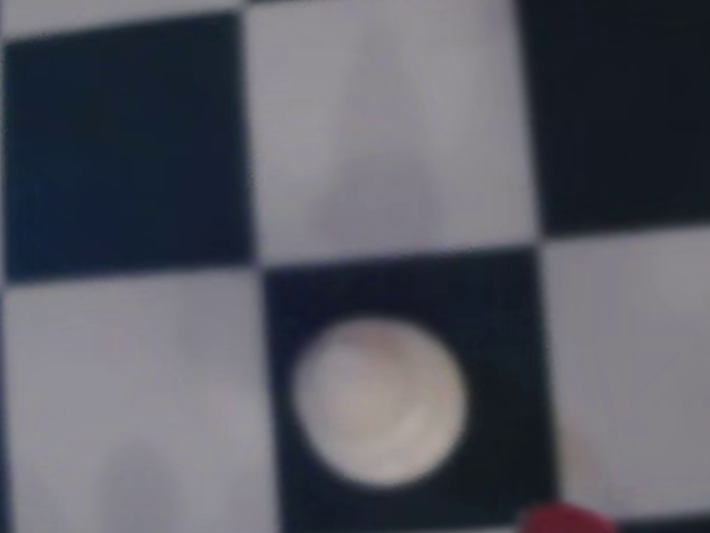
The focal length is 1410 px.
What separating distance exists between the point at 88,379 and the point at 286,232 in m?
0.034

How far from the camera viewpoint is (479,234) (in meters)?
0.184

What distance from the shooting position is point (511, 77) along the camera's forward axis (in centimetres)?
18.7

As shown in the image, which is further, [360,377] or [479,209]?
[479,209]

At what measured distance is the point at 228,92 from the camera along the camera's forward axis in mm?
192

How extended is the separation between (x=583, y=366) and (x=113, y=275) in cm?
6.4

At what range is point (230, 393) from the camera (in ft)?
0.607

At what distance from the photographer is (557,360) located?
0.180 metres

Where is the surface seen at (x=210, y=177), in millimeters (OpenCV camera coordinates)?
(-20, -12, 190)

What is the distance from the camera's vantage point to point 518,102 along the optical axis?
18.7 cm

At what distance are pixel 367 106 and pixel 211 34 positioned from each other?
25mm

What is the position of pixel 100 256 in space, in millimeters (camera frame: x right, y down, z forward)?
(-35, -1, 190)

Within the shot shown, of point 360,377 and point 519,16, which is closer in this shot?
point 360,377

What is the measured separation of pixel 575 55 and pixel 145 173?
6.1 cm

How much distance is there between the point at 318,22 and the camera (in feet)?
0.629

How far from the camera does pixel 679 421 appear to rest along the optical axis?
0.177 metres

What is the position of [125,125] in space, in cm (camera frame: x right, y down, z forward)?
(-3.2, -2.0, 19.3)

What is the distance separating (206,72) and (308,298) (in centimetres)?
3.5

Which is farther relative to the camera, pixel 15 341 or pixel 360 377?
pixel 15 341

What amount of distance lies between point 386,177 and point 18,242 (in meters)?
0.052

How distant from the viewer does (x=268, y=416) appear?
184 millimetres
